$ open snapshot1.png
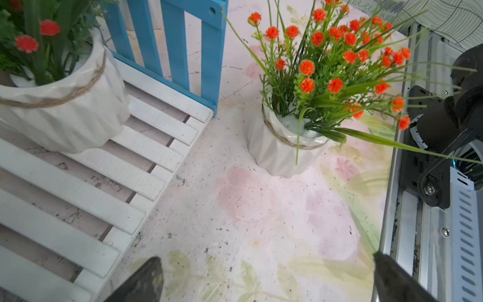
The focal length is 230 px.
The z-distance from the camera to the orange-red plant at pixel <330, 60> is 16.7 cm.
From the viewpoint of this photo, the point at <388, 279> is 8.2 cm away.
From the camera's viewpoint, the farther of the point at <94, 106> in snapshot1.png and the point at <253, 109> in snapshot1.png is the point at <253, 109> in snapshot1.png.
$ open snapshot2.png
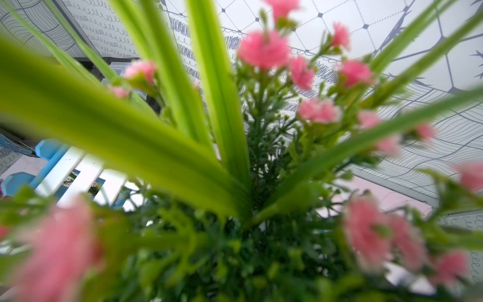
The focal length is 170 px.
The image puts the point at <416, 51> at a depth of 25.3 cm.
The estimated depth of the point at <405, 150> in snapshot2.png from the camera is 39.3 cm.
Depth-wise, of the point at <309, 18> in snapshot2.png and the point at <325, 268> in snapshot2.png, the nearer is the point at <325, 268> in snapshot2.png.
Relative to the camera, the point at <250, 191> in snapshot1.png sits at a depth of 26.8 cm.
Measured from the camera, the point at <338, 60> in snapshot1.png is 16.6 cm away.
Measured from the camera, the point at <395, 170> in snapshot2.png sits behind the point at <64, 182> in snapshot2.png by 27.7 cm.
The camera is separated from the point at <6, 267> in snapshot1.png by 19.8 cm.
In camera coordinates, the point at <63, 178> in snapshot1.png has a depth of 22.8 cm.
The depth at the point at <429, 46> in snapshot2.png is 24.3 cm.
